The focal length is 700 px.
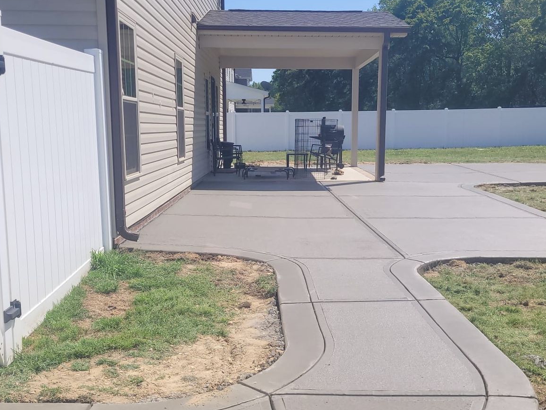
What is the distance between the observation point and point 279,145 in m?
32.5

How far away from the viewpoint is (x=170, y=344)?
16.3ft

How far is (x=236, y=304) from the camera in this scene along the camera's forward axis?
6.09 metres

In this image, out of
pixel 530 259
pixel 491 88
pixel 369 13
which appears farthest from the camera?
pixel 491 88

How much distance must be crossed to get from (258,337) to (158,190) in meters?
5.97

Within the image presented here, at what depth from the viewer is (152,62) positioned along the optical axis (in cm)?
1036

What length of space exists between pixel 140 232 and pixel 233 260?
1.83m

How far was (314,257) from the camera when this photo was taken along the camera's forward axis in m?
7.83

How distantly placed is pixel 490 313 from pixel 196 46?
11456mm

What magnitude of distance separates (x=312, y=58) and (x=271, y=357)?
17253 mm

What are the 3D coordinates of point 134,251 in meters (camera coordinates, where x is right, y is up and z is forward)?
(-1.56, -0.53, 7.85)

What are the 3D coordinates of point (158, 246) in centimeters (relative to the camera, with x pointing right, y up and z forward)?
(-134, -49, 815)

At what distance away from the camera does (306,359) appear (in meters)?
4.65

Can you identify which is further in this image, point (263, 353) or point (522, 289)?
point (522, 289)

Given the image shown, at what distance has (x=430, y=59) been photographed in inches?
2029

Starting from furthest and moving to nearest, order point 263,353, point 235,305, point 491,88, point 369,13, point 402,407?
1. point 491,88
2. point 369,13
3. point 235,305
4. point 263,353
5. point 402,407

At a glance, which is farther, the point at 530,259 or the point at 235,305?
the point at 530,259

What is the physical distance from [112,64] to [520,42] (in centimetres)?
4574

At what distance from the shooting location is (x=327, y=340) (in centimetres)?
504

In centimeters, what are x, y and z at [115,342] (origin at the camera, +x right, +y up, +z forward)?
(-112, -97, 492)

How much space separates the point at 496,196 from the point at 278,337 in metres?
9.21

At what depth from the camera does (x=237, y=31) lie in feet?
50.2

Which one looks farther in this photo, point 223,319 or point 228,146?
point 228,146
